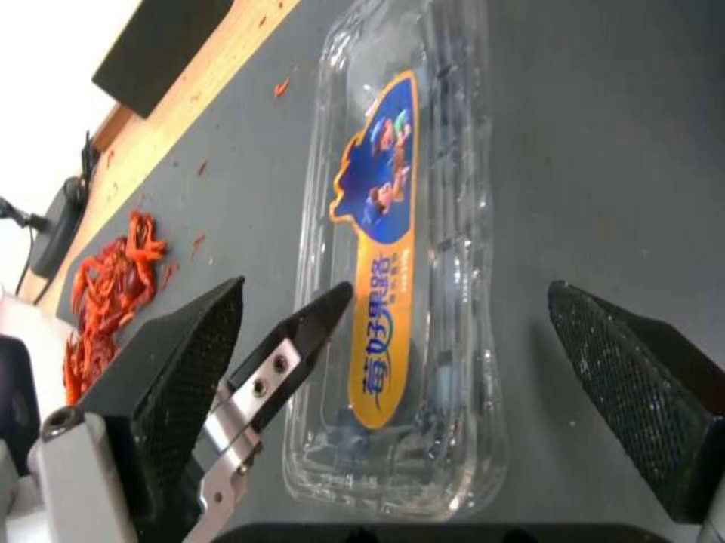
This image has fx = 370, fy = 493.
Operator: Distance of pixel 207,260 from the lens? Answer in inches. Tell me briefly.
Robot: About 13.1 in.
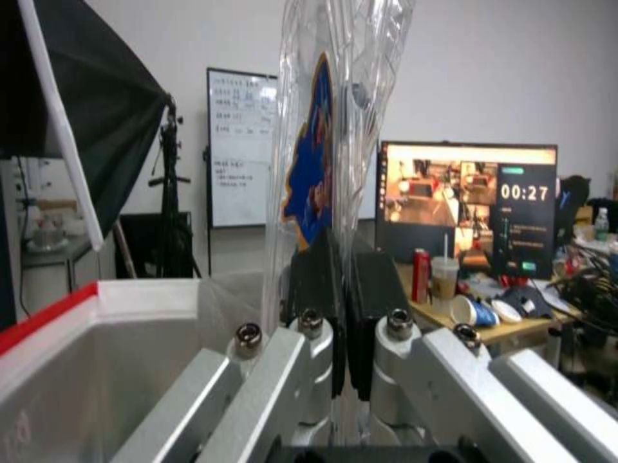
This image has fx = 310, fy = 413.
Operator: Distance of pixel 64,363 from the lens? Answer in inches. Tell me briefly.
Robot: About 9.5 in.
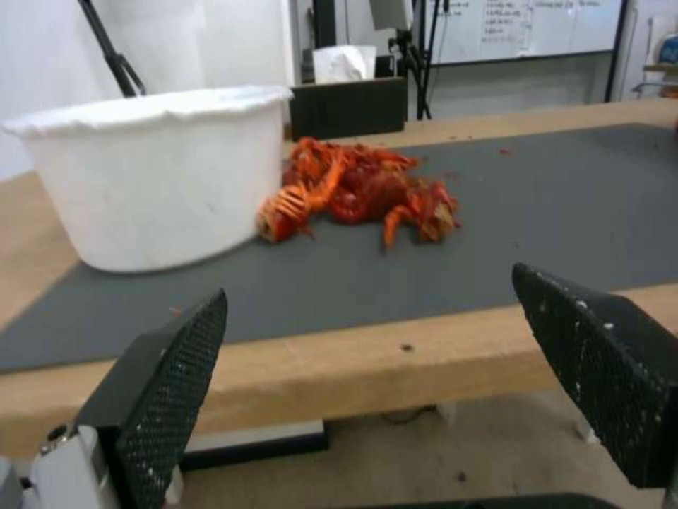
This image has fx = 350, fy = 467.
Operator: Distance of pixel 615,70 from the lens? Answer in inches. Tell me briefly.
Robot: About 100.8 in.
